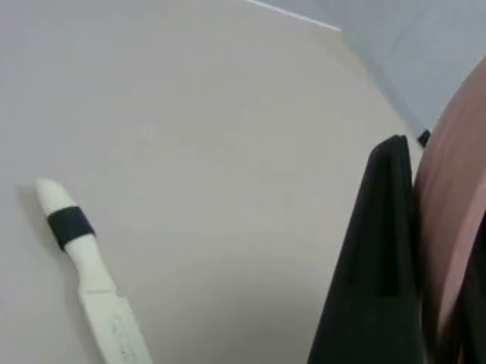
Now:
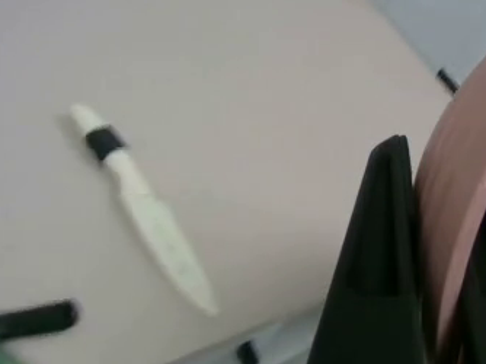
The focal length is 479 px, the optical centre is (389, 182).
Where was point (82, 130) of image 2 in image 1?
[45, 208]
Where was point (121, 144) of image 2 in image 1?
[87, 230]
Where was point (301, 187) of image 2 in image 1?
[278, 277]
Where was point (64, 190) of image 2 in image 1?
[14, 281]
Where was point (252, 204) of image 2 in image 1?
[223, 298]
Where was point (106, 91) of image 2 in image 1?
[80, 160]
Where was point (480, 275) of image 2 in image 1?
on the gripper
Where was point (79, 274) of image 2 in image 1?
out of view
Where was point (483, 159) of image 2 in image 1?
on the gripper
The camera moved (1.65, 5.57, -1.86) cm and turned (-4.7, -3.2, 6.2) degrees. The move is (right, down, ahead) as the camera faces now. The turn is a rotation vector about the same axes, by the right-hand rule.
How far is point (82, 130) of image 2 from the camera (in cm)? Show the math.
Match in image 1: (45, 208)
Lens distortion: too large to triangulate
Estimated depth ≈ 35.7 cm
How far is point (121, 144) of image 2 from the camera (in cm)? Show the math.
Match in image 1: (87, 230)
Lens distortion: small
Corrected for the turn = (87, 230) rotated by (4.7, 3.2, -6.2) degrees = (130, 219)
Disparity in y = 219 − 144 = 75 px
Pixels from centre = 219 − 182 = 37 px
Depth = (focal length × move down − pixels from centre × move ahead) ÷ disparity = (479 × 5.57 − 37 × (-1.86)) ÷ 75 = (2668.03 − (-68.82)) ÷ 75 = 2736.85 ÷ 75 = 36.5 cm
